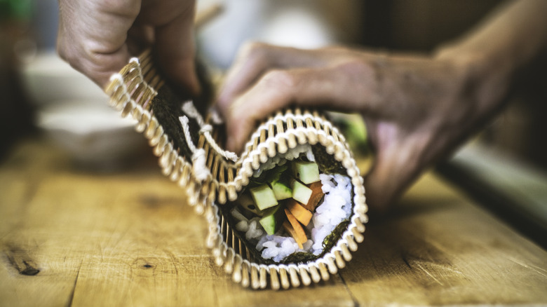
1. Is the white cotton string at [196, 153] in excess of 13 cm from the lens?
A: No B: Yes
B
2. Along the viewing direction, how far away is the rolled sushi?
A: 12 cm B: 25 cm
B
3. Is pixel [321, 201] more remote from the camera than pixel [394, 151]?
A: Yes B: No
B
4. Please verify whether the lens is less than 20 cm from the nori seaweed sheet.
A: Yes B: No
B
5. camera to pixel [267, 100] distance pls
A: 19 cm B: 28 cm
B
6. How far is pixel [348, 239] from me, looking through this camera?
A: 12 cm B: 25 cm
B
